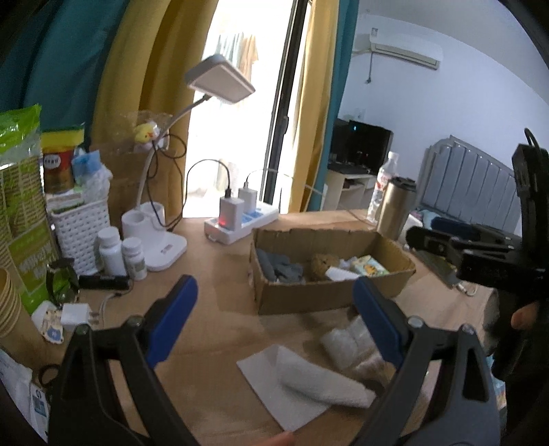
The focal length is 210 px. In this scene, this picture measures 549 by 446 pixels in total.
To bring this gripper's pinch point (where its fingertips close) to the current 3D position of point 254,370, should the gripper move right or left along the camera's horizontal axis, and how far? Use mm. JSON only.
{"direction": "left", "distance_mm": 20}

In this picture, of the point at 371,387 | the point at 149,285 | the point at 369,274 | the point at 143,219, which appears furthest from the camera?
the point at 369,274

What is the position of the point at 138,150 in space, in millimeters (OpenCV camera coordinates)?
(-259, -137, 326)

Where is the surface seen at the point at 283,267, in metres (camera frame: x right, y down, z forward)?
(0.017, 0.072, 0.326)

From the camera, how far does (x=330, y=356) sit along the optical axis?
0.660 ft

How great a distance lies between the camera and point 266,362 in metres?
0.197

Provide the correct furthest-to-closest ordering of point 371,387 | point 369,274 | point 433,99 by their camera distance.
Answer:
point 433,99, point 369,274, point 371,387

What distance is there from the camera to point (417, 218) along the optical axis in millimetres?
1605

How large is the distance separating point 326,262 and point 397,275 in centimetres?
12.0

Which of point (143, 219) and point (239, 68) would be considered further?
point (239, 68)

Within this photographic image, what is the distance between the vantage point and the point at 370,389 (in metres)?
0.163

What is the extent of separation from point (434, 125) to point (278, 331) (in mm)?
2414

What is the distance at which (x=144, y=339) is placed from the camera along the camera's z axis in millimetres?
62

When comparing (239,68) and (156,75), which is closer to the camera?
(156,75)

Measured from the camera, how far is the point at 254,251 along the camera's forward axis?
0.906 ft

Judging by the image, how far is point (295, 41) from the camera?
95.2cm

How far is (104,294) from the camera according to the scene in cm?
21.3

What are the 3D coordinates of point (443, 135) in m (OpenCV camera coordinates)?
(1.780, -0.904, 1.519)

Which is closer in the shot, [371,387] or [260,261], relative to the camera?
[371,387]

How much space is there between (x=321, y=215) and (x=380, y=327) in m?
0.542

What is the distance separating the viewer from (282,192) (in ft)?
4.278

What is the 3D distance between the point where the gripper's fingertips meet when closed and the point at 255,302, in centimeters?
17.1

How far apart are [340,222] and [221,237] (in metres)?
0.346

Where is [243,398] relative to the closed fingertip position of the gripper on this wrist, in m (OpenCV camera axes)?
(-0.029, 0.140, 0.021)

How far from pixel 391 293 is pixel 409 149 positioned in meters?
2.117

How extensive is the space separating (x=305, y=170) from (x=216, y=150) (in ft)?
3.007

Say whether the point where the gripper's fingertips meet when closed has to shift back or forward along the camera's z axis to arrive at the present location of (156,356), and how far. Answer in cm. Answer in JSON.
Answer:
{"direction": "back", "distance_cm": 7.0}
